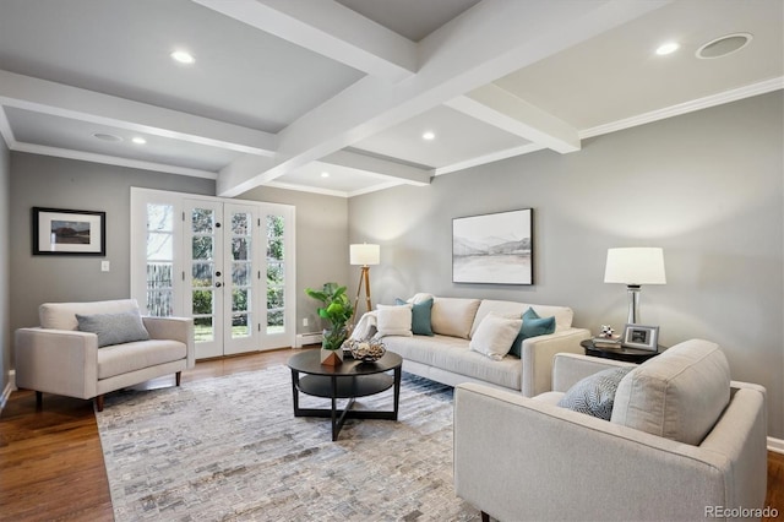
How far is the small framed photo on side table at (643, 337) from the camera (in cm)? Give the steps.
Opposite edges: (623, 337), (658, 337)
Physical size ≈ 24.8 cm
Apparent size = 658 - 623 = 35 px
Focal length ≈ 390 px
Depth = focal length × physical size / apparent size = 390 × 24.8 / 35 = 276.3 cm
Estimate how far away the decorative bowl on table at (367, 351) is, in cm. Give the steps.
Opposite edges: (349, 350), (386, 350)
Physical size ≈ 27.8 cm
Apparent size = 386 - 349 = 37 px
Depth = focal length × physical size / apparent size = 390 × 27.8 / 37 = 293.0 cm
